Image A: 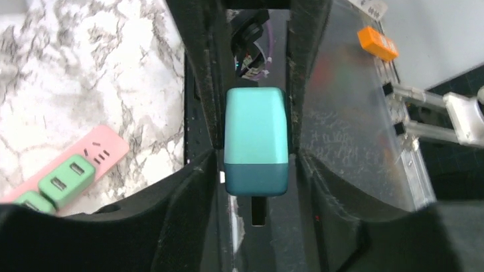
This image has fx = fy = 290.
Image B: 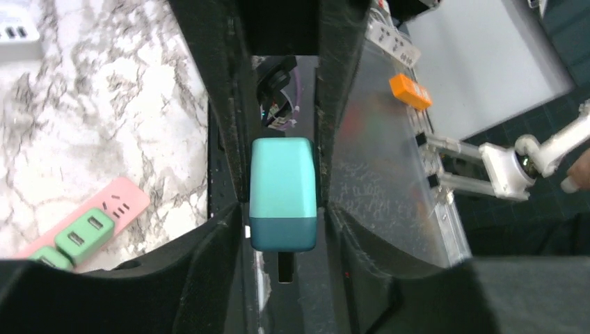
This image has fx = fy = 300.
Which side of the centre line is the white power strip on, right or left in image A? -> left
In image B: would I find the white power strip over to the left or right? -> left
